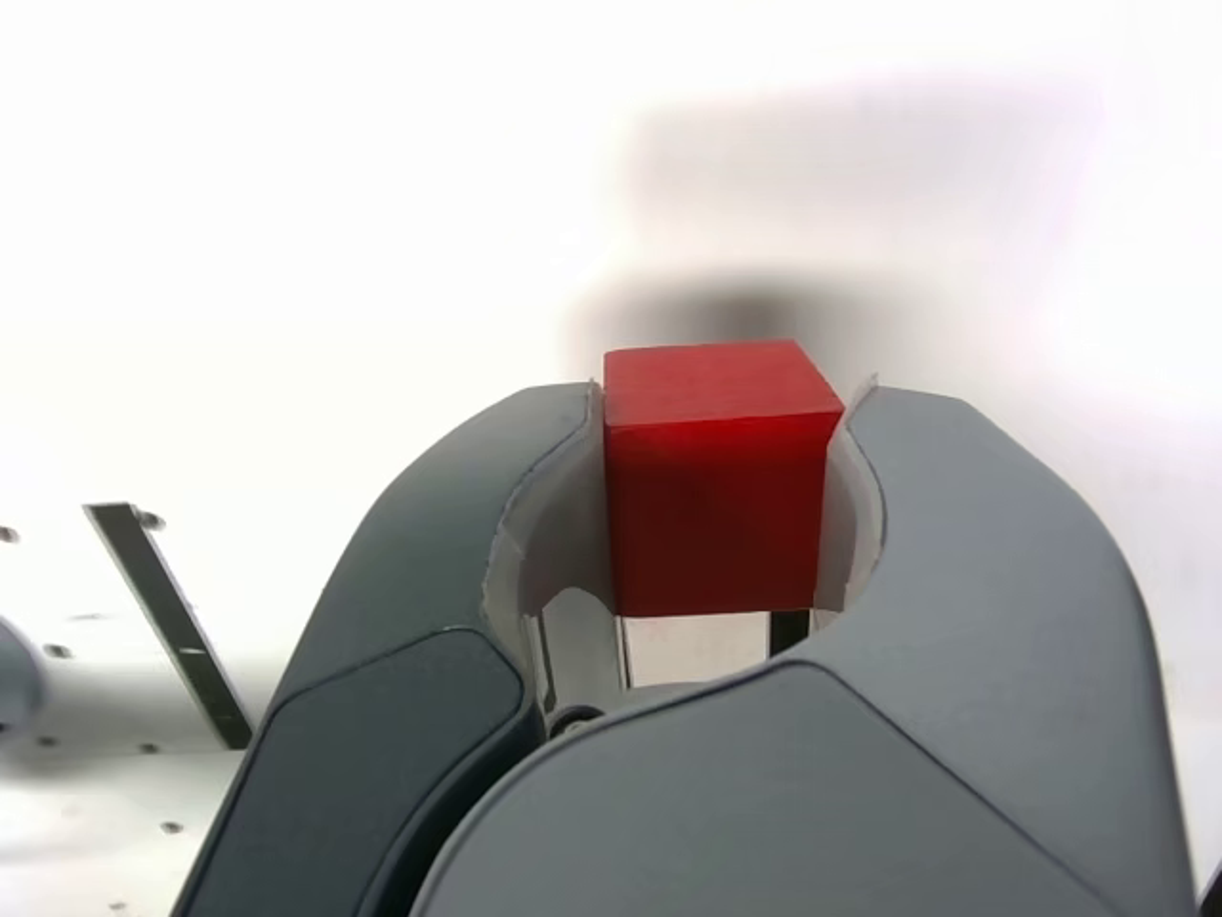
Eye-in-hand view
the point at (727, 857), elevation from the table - 209 mm
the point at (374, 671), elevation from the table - 187 mm
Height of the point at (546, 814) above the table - 205 mm
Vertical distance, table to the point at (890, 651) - 192 mm
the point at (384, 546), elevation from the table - 170 mm
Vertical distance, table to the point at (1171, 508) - 0 mm
